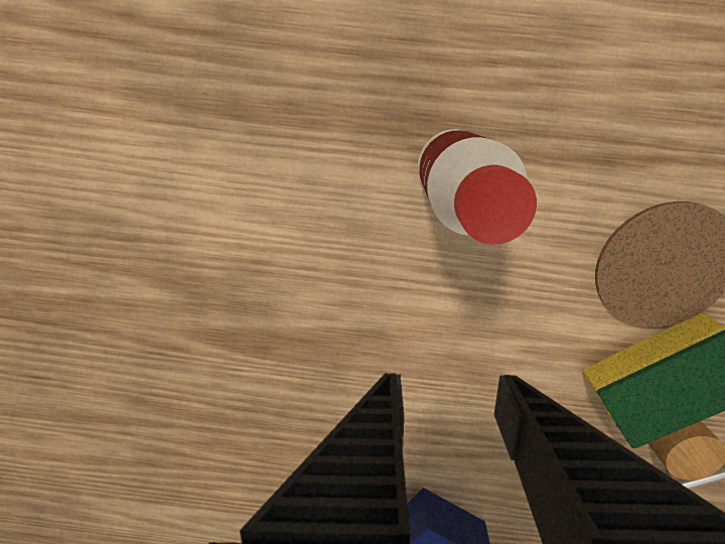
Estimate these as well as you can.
Which is further into the scene, the point at column 531, row 2 or the cylinder at column 691, row 452? Answer in a sentence.
=> Of the two, the point at column 531, row 2 and the cylinder at column 691, row 452, the farther is the cylinder at column 691, row 452.
Calculate the distance from the cylinder at column 691, row 452 to the coaster at column 664, row 264. Answer in a sentence.
=> From the cylinder at column 691, row 452 to the coaster at column 664, row 264 it is 155 millimetres.
Measure how far the bottle at column 476, row 186 and the point at column 635, row 323 are from each other. Answer in a sentence.
=> A string stretched from the bottle at column 476, row 186 to the point at column 635, row 323 would measure 231 millimetres.
Compare the depth of the bottle at column 476, row 186 and the point at column 635, row 323; which is closer to the camera? Answer in a sentence.
=> Comparing the bottle at column 476, row 186 with the point at column 635, row 323, the nearer to the camera is the bottle at column 476, row 186.
What is the depth value of the coaster at column 664, row 264? Answer in a sentence.
=> Relative to the camera, the coaster at column 664, row 264 sits at a depth of 297 millimetres.
Can you see whether the sponge at column 664, row 381 or the block at column 443, row 522 is farther from the camera? Answer in a sentence.
=> Seen from the camera, of the sponge at column 664, row 381 and the block at column 443, row 522 the further one is the block.
